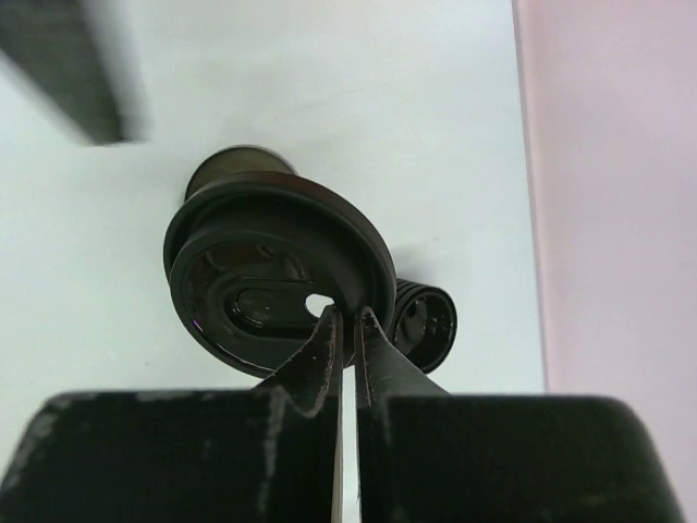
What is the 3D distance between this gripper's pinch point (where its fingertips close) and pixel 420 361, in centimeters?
29.9

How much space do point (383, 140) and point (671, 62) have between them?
307 mm

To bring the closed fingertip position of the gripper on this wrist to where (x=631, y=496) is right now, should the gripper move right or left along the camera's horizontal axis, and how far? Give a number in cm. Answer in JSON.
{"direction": "right", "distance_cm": 2.1}

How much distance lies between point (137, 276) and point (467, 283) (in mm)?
377

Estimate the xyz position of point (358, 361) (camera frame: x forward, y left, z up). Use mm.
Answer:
(96, -1, -22)

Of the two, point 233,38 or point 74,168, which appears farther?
point 233,38

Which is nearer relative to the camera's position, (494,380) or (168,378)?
(168,378)

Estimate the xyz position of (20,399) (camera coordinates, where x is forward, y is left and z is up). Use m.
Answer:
(0.314, 0.249, -0.100)

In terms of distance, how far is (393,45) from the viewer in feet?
1.465

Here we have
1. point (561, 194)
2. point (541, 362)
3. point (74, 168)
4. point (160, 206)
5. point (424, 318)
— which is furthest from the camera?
point (541, 362)

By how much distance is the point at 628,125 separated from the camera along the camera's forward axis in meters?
0.486

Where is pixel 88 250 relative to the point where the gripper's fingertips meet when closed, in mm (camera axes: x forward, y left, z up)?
(177, 204, 28)

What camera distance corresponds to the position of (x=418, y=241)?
49.4cm

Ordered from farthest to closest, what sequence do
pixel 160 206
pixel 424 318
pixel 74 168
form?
pixel 424 318 → pixel 160 206 → pixel 74 168

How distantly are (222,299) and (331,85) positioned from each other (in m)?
0.325

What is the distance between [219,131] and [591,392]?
62.6 centimetres

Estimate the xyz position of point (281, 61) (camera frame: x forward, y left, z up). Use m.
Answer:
(0.388, 0.066, 0.186)

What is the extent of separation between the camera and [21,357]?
312 millimetres

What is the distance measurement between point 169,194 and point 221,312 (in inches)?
9.28

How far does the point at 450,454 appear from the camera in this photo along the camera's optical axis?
0.031 metres

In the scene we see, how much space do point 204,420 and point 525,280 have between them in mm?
624

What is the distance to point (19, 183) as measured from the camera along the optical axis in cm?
30.0

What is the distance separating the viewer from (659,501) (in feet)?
0.097

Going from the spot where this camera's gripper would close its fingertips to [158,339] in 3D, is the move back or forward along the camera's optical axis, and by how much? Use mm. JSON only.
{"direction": "forward", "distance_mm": 210}

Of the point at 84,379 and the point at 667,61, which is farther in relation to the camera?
the point at 667,61

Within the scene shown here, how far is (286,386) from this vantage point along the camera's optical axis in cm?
7.9

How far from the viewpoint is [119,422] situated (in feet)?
0.109
